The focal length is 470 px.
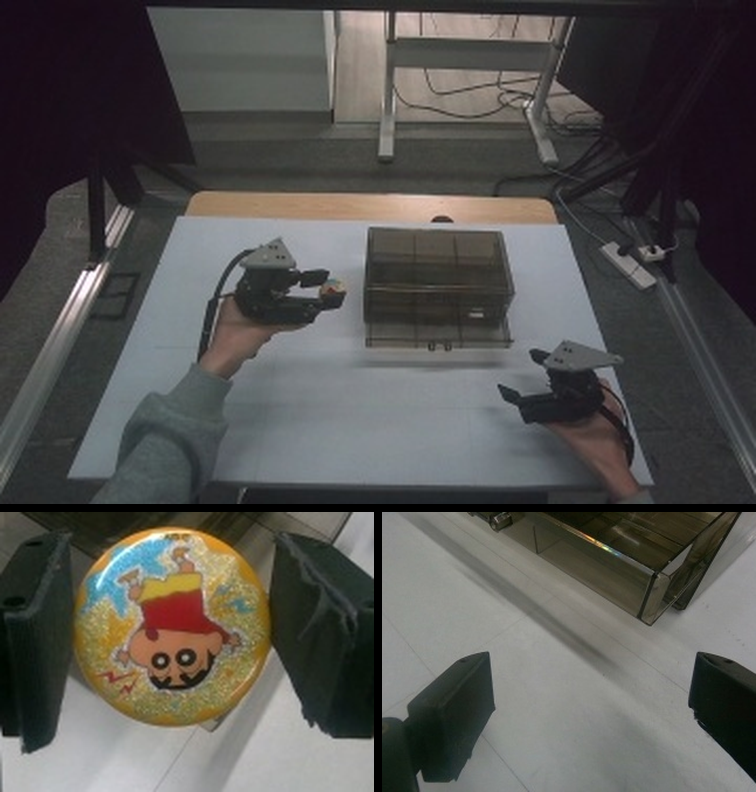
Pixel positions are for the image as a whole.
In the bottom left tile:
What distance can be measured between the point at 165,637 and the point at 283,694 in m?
0.204

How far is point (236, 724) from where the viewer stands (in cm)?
26.7

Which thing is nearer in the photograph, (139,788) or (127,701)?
(127,701)

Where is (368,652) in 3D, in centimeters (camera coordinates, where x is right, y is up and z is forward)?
(2.7, 0.0, 7.3)

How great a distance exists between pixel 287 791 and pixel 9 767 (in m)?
0.142

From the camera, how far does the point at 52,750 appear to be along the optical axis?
0.236 metres

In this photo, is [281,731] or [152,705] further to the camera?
[281,731]

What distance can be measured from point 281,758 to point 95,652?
19.4 centimetres

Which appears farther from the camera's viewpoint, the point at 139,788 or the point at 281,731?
the point at 281,731

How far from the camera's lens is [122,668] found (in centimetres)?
9.1

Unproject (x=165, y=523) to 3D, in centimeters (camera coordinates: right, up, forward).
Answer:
(-1.0, 5.6, 19.9)

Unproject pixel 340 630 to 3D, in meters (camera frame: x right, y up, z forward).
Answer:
(0.023, 0.003, 0.073)

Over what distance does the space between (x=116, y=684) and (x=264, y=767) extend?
7.18 inches

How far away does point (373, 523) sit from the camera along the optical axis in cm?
40.6

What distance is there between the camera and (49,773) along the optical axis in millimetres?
229

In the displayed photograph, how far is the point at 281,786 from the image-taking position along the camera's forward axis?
9.97 inches

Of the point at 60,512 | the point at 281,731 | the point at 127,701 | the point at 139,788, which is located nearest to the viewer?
the point at 127,701

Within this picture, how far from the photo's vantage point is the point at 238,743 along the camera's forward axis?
261 millimetres

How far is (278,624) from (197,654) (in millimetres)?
18

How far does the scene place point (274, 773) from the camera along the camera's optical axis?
0.256 m

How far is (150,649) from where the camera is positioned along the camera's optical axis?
92mm

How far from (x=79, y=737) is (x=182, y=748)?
0.054 m

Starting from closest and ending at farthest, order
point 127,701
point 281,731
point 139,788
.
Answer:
point 127,701 → point 139,788 → point 281,731
